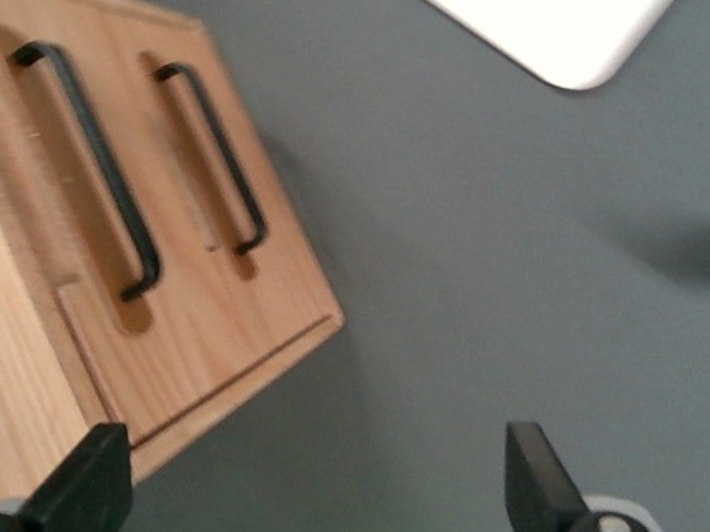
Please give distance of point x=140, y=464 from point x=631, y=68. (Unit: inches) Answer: 18.4 inches
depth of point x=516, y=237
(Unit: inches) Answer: 22.7 inches
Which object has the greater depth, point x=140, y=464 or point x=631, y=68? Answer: point x=631, y=68
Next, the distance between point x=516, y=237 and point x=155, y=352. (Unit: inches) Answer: 13.2 inches
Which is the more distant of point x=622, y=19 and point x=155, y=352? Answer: point x=622, y=19
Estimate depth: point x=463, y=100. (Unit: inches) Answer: 22.3 inches
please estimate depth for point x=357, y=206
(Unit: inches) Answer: 24.4 inches
